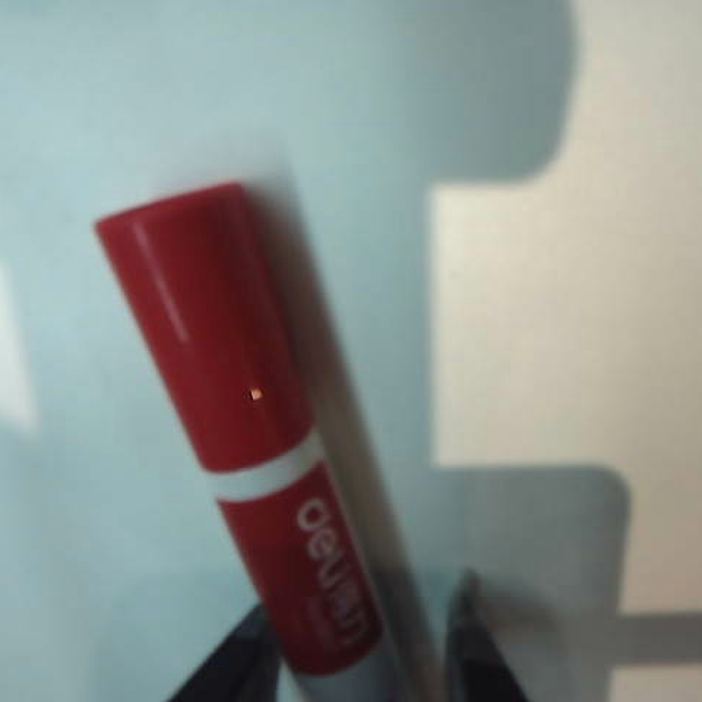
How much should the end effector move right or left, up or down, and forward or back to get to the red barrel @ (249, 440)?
Left 0.4 inches / up 1.3 inches / back 0.2 inches

